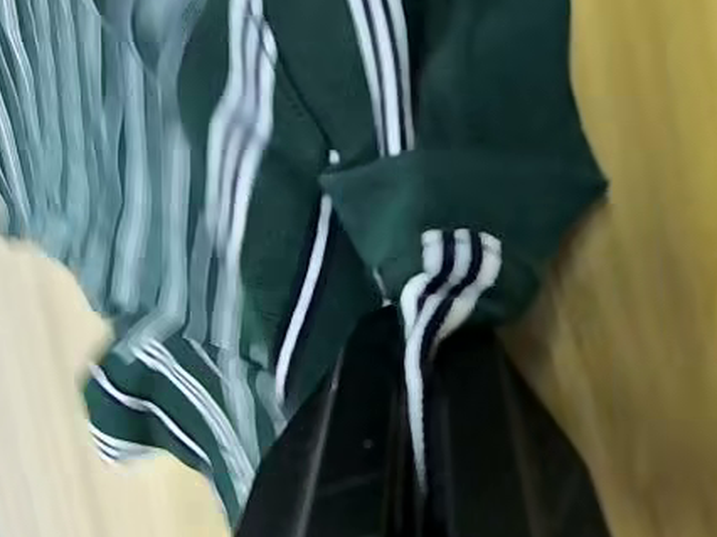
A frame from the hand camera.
[INFO] point (x=105, y=132) distance from lens: 21.5cm
[INFO] point (x=127, y=256) distance from lens: 21.9cm
[INFO] point (x=339, y=120) distance from lens: 9.9cm
